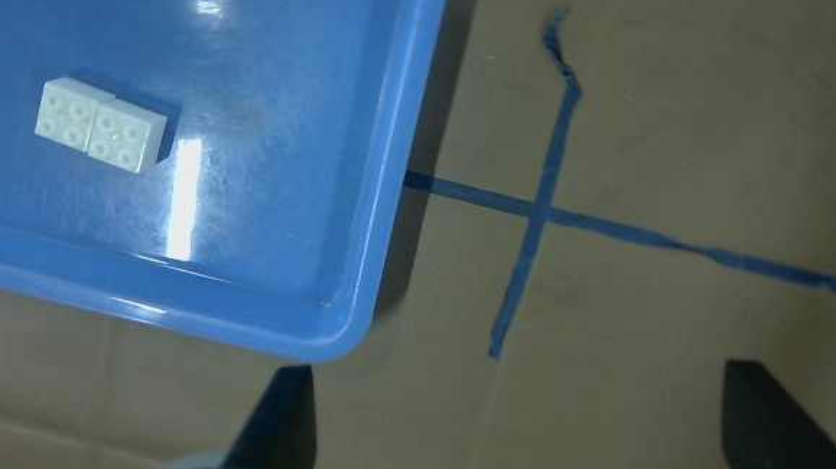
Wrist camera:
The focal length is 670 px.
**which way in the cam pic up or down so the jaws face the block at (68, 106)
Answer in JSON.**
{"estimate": "up"}

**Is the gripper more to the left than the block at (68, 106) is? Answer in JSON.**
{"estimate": false}

